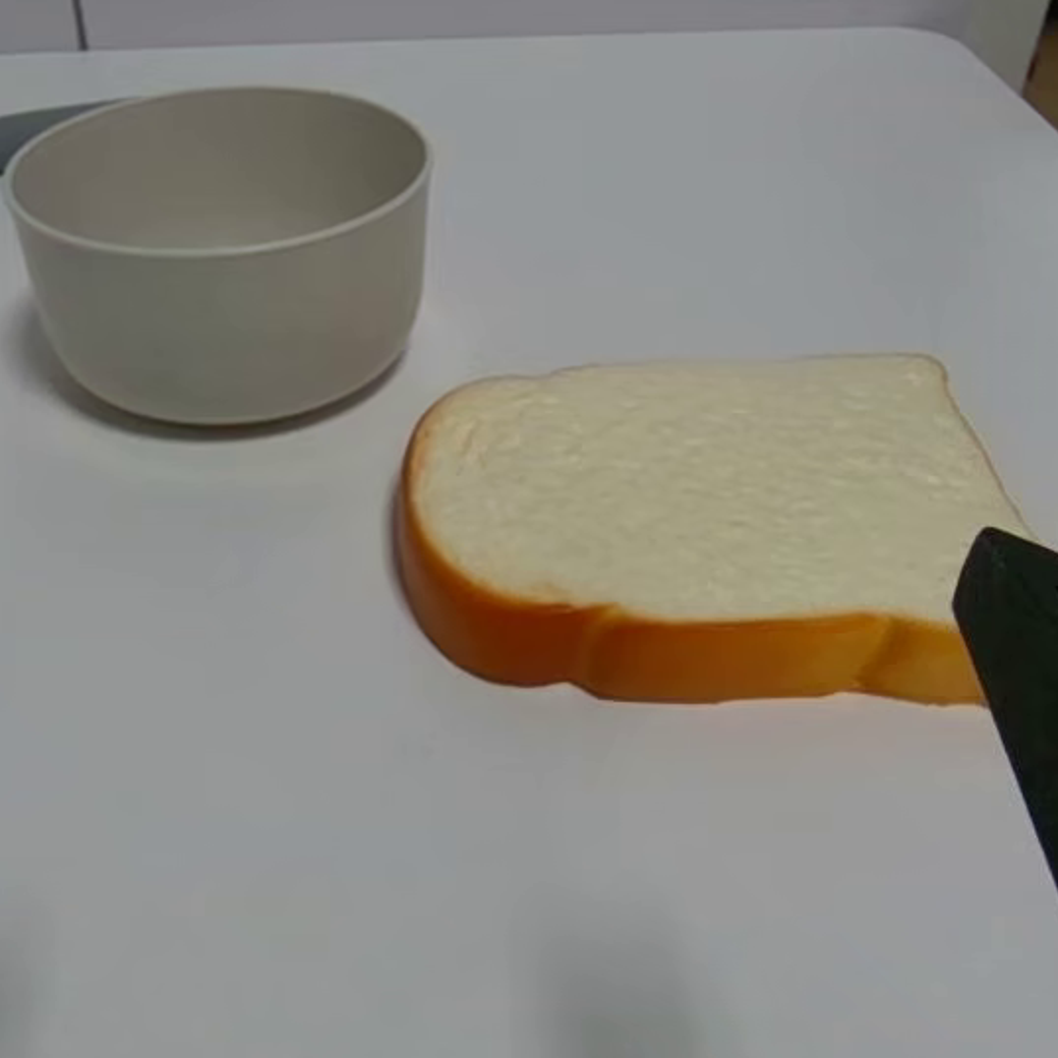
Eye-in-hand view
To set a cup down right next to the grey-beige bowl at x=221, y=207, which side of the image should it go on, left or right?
left
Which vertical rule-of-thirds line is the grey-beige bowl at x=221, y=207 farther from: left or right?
right
